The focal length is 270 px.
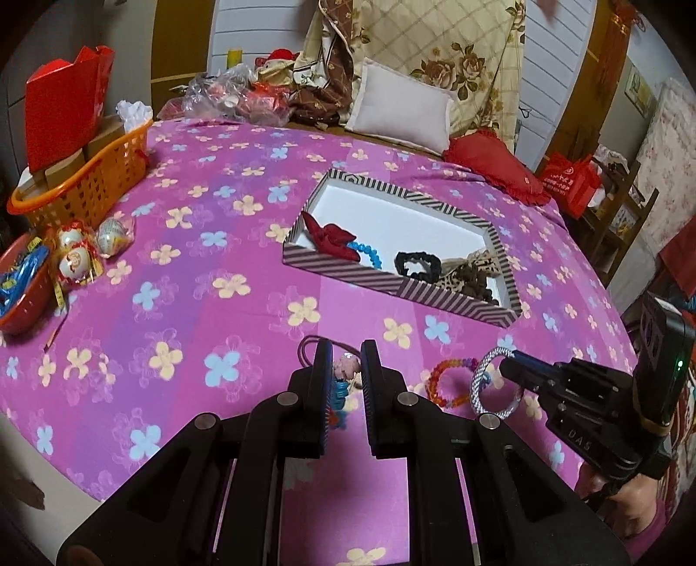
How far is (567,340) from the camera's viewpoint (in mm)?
346

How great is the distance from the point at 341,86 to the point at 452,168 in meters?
0.51

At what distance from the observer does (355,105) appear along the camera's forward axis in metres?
0.84

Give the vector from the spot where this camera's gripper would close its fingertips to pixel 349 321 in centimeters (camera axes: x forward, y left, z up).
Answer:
(16.2, -0.6, -0.5)

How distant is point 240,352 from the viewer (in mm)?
243

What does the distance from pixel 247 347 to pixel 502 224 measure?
0.60 metres

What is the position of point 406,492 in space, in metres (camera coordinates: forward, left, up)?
(0.181, -0.055, -0.184)

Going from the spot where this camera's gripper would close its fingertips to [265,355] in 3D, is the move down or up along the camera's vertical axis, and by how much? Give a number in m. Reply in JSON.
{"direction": "down", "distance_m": 0.033}

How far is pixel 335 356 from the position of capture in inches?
10.33

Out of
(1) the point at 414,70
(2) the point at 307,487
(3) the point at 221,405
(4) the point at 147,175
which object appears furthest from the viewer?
(1) the point at 414,70

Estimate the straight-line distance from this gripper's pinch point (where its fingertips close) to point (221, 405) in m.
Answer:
0.15

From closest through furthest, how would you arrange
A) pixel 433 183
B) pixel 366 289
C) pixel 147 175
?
pixel 366 289, pixel 147 175, pixel 433 183

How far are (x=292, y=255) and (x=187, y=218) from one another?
184 millimetres

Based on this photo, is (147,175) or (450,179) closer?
(147,175)

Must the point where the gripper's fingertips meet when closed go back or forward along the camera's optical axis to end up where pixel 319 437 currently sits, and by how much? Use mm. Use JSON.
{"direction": "back", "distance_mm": 67}

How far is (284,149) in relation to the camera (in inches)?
20.98

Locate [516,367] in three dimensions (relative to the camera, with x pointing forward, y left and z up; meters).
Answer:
(0.172, -0.136, -0.065)

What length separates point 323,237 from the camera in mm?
305

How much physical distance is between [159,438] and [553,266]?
0.76 meters

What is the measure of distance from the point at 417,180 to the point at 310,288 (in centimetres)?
41.2

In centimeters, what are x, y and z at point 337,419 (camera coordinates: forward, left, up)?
(22.0, 0.6, -12.1)

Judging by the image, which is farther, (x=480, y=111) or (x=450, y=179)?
(x=480, y=111)

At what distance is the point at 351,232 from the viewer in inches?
15.54

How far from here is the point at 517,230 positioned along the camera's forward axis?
56.1 centimetres

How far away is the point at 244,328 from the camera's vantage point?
0.26 metres

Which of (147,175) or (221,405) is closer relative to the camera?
(221,405)

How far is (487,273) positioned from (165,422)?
1.534 feet
